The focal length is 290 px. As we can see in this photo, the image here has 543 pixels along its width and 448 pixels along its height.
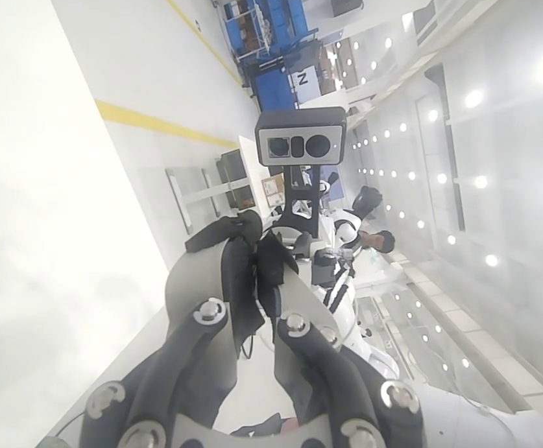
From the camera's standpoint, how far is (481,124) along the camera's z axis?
4602 mm

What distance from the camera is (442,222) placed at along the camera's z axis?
5.736m

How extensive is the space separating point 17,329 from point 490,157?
557.2cm

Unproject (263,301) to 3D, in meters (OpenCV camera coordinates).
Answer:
(-0.004, 0.033, 0.120)

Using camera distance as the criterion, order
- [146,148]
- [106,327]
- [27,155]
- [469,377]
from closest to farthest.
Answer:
[27,155], [106,327], [146,148], [469,377]

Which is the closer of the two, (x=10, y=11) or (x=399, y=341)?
(x=10, y=11)

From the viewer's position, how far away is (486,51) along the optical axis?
4373 mm

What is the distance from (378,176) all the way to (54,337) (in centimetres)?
697.9

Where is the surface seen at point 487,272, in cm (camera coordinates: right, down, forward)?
(352.2, 83.0, 483.9)

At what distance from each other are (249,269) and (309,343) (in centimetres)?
5.7

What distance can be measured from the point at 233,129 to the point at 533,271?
458.0cm

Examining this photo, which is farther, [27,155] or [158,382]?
[27,155]

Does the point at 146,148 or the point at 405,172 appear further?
the point at 405,172

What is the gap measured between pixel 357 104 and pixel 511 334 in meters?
5.113

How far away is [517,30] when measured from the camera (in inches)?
154.72

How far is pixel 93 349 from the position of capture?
1.210ft

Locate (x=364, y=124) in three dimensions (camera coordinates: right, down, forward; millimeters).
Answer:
(2038, -2169, 6753)

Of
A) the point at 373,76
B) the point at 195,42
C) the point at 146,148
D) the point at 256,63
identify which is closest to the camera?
the point at 146,148

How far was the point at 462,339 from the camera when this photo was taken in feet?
16.564

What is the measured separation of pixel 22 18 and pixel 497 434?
0.866 m

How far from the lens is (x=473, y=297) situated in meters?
5.151

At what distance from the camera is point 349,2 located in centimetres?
508.4

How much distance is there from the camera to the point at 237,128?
4.415 metres
